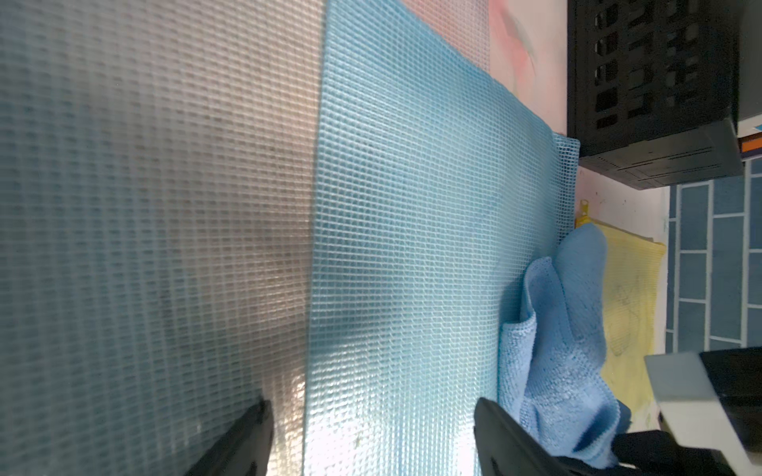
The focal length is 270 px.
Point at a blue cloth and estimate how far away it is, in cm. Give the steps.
Location: (554, 392)
Opposite edges: (499, 354), (605, 345)
Size in pixels = sqrt((605 - 499)^2 + (354 - 345)^2) = 106 px
True size ≈ 6.8 cm
Distance = focal length * true size / size in pixels = 270 * 6.8 / 106 = 17.3 cm
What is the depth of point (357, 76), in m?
0.11
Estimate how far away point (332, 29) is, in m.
0.10
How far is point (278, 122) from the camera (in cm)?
9.4
